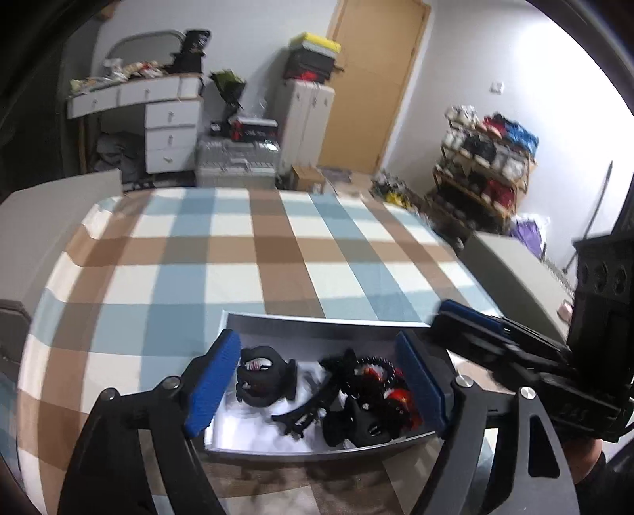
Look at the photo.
Guess how far the spot at (520, 205) is from the lens.
A) 112 cm
B) 69 cm
A)
what depth is the spot at (407, 126) at
A) 391 cm
B) 199 cm
C) 767 cm
D) 1504 cm
B)
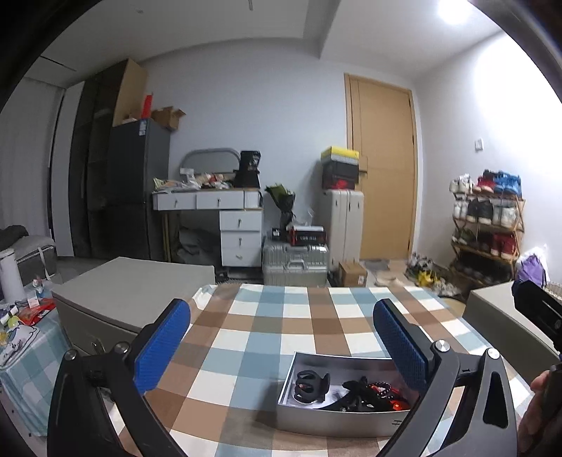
Guess how far the spot at (233, 360) is from the lens.
A) 10 cm
B) 18 cm
C) 59 cm
D) 32 cm
D)
what depth is the spot at (372, 139) at
A) 419 cm
B) 203 cm
C) 98 cm
B)
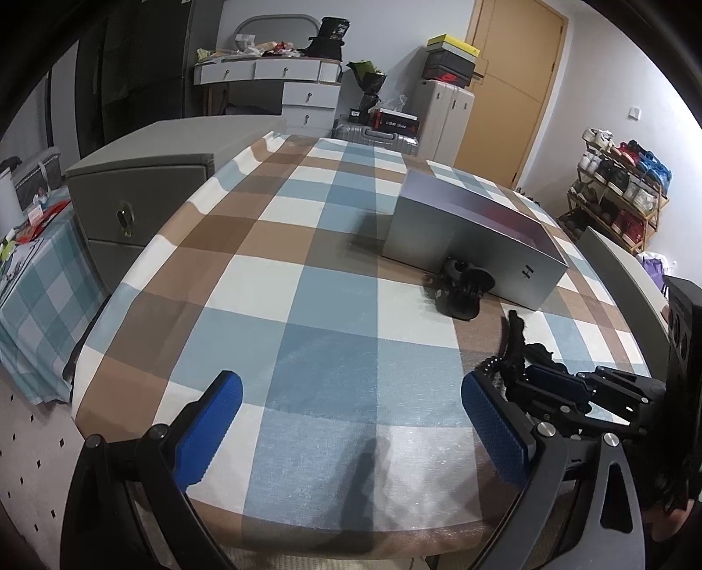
Guess how far the spot at (320, 480) is from the lens.
A) 3 cm
B) 6 cm
C) 1 cm
D) 11 cm
D)
what depth is the spot at (230, 438) at
A) 21 cm
B) 36 cm
C) 12 cm
C)
